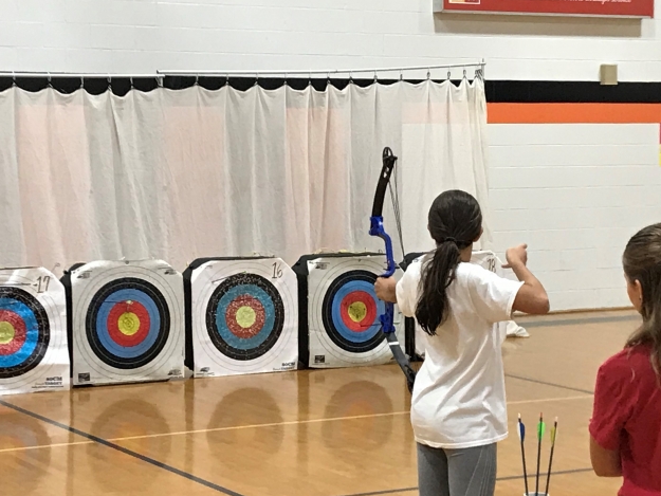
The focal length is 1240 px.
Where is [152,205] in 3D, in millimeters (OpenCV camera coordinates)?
(-1276, -303, 8977)

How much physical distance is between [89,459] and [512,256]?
333cm

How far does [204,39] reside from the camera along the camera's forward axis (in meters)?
9.68

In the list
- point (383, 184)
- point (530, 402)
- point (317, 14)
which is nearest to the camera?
point (383, 184)

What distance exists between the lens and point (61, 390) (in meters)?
7.90

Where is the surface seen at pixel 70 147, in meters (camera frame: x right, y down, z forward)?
(-1.81, -0.70, 8.72)

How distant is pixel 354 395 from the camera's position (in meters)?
7.61

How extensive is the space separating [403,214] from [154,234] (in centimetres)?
191

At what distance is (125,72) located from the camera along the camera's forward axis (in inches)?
370

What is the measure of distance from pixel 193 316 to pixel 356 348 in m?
1.20

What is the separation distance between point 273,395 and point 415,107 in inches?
115

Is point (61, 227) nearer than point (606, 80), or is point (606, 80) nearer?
point (61, 227)

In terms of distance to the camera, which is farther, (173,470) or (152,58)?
(152,58)

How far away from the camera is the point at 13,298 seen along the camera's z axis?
786 cm

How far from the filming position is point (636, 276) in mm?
2191

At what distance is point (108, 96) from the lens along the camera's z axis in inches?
347

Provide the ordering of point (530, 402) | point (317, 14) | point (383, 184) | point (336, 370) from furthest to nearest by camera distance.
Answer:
point (317, 14) → point (336, 370) → point (530, 402) → point (383, 184)

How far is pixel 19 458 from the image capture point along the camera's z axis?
595 centimetres

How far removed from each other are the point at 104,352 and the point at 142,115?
6.07ft

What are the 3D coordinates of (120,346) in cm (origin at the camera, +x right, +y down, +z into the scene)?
(-137, 64, 811)

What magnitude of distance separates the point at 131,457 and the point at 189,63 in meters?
4.38

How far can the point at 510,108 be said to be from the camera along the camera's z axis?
10.8 meters

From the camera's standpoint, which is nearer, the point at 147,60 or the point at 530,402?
the point at 530,402
